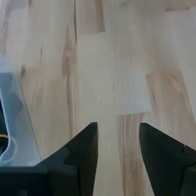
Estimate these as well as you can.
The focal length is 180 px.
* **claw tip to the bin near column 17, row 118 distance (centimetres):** 17.7
